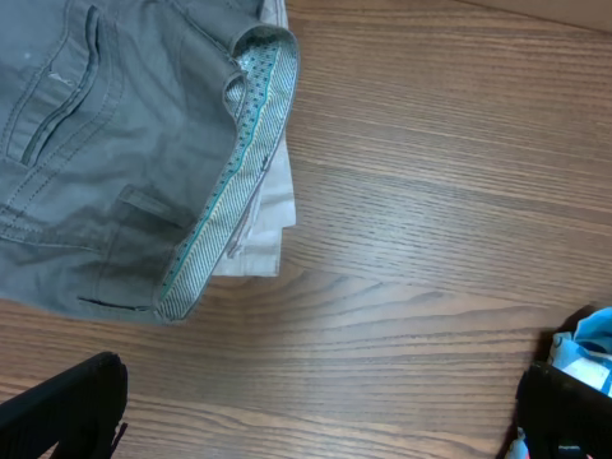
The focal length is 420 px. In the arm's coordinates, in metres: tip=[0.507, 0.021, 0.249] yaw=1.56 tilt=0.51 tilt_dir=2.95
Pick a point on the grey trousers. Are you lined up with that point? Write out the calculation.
Grey trousers: at (31, 140)
Spot straight below the gripper: (294, 283)
Gap right in the picture ≈ -0.162 m
Gap up in the picture ≈ 0.093 m
Picture right, in the arm's axes = (cos(yaw), sin(yaw)) = (cos(1.56), sin(1.56)) = (0.011, 1.000)
Picture up, in the arm's axes = (-sin(yaw), cos(yaw)) = (-1.000, 0.011)
Move = gap right × picture right + gap up × picture up = -0.162 × (0.011, 1.000) + 0.093 × (-1.000, 0.011) = (-0.095, -0.161) m
Target = tip + move = (0.507, 0.021) + (-0.095, -0.161) = (0.412, -0.140) m
Length of the move = √((-0.095)² + (-0.161)²) = 0.187 m
Lined up (within 0.02 m)? 0.187 ≥ 0.02, so no
